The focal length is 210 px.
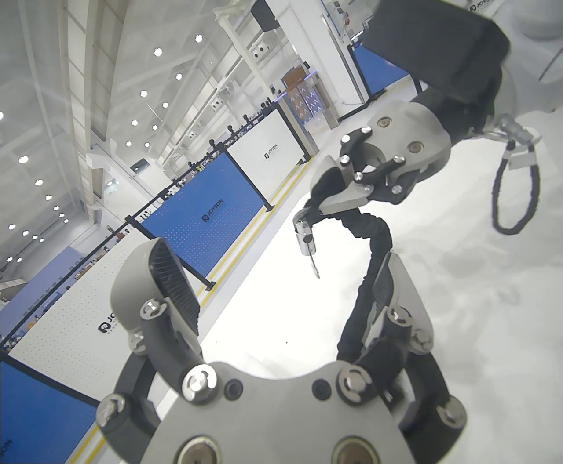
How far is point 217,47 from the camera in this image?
4521mm

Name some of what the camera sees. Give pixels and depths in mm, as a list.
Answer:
- key (308, 248): 210 mm

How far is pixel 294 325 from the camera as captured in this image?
0.352 metres

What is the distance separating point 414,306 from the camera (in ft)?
0.277

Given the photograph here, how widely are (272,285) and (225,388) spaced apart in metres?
0.415

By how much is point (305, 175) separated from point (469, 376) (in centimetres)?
330.2

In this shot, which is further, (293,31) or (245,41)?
(245,41)

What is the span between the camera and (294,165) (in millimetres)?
3710

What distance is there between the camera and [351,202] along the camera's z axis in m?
0.189

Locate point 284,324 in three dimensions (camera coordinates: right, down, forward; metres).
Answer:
(0.013, 0.147, 0.366)

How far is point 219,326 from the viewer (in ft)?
1.573

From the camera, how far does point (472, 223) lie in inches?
11.25

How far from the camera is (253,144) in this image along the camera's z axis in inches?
122.33

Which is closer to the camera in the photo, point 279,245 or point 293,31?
point 279,245

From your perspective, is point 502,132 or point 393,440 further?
point 502,132

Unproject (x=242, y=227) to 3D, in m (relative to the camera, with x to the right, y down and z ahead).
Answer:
(-0.495, -0.184, 2.998)

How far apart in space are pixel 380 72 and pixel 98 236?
745.8 cm

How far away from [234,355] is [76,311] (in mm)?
2302
